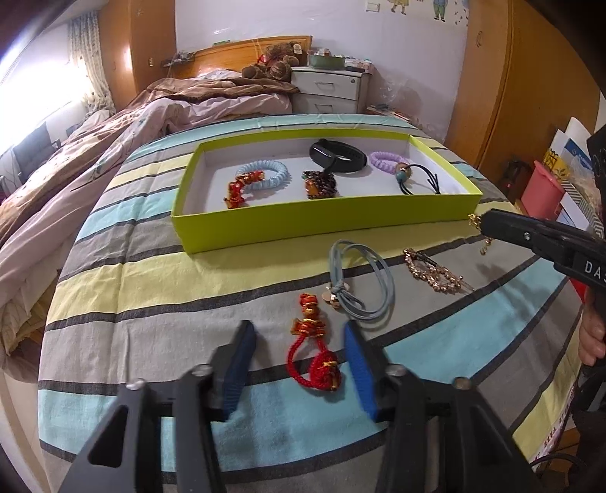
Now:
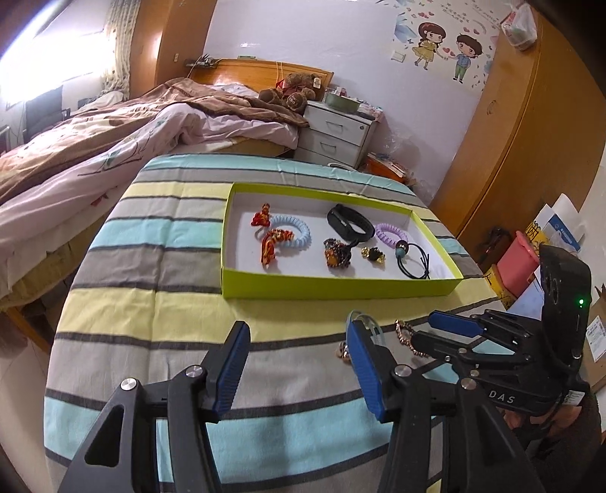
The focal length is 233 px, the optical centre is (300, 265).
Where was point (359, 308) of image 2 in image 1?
[353, 239]
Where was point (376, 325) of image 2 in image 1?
[378, 258]
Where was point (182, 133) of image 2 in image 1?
[168, 125]
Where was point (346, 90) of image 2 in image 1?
[330, 50]
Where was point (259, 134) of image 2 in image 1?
[248, 108]
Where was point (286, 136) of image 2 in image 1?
[278, 105]
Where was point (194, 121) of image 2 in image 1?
[177, 111]
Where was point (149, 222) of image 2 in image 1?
[123, 203]
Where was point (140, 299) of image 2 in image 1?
[107, 274]
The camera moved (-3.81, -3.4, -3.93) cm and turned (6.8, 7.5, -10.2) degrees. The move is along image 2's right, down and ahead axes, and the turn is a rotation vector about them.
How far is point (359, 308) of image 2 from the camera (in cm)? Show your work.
Same point in image 1: (353, 239)
Lens distortion: small
Without the rotation = (353, 239) rotated by (-6.8, -7.5, 10.2) degrees = (323, 274)
Parallax in x = 323 - 359 = -36 px
Pixels from centre = 323 - 300 = 23 px
Depth = (focal length × move right - pixels from centre × move ahead) / parallax = (233 × (-3.81) - 23 × (-3.93)) / (-36) = (-887.73 - (-90.39)) / (-36) = -797.34 / (-36) = 22.1 cm
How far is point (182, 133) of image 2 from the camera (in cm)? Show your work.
Same point in image 1: (168, 125)
Lens distortion: too large to triangulate
Depth by eye ≈ 63.0 cm
